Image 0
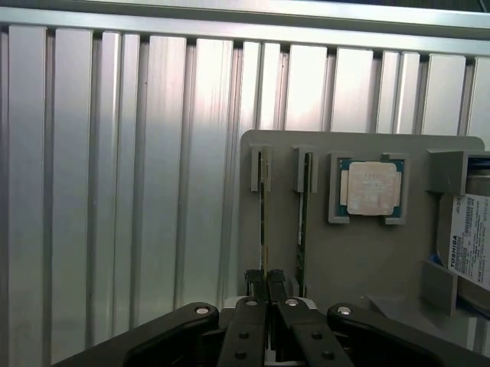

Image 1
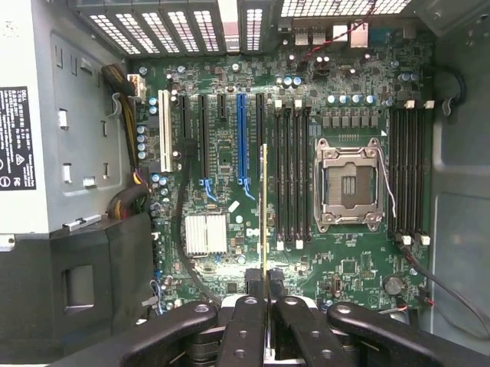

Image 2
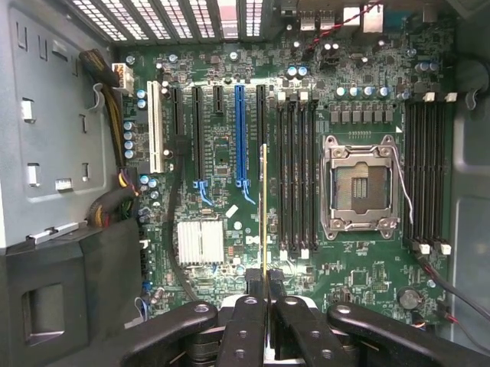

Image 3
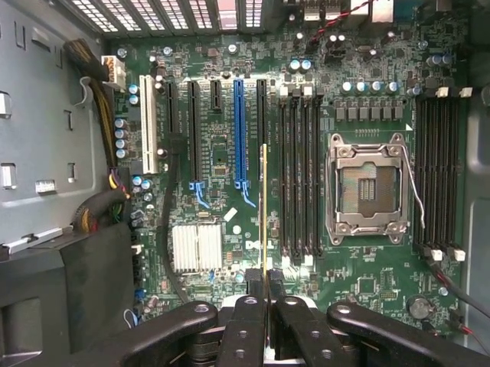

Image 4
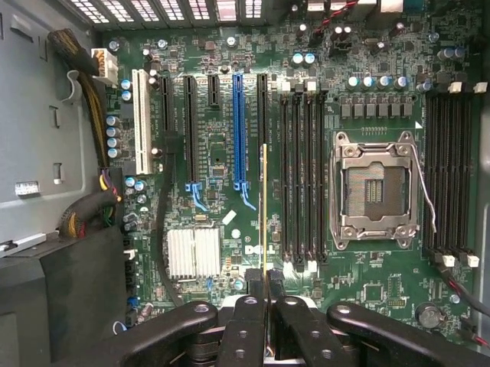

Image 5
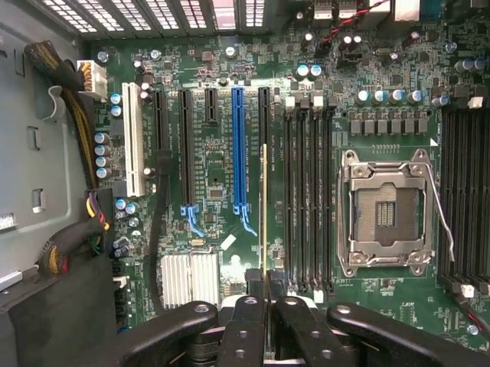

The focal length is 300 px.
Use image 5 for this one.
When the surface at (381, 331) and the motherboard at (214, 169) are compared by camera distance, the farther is the motherboard at (214, 169).
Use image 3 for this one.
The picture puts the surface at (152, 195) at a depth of 11.1 inches.
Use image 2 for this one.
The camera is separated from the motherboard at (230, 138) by 11.7 inches.
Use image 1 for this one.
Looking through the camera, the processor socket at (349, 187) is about 13.0 inches away.
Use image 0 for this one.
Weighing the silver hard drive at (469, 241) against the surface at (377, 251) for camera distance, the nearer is the silver hard drive at (469, 241).
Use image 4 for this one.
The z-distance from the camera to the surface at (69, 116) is 8.7 inches.
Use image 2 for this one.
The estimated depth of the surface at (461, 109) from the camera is 11.2 inches.
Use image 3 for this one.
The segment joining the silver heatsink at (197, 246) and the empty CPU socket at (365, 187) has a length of 6.5 inches.
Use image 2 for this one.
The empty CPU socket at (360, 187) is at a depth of 11.6 inches.
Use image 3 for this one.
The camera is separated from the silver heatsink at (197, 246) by 11.0 inches.
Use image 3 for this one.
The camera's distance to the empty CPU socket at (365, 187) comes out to 10.9 inches.
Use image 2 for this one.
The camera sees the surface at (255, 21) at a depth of 9.8 inches.
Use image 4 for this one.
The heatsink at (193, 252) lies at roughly 10.4 inches from the camera.
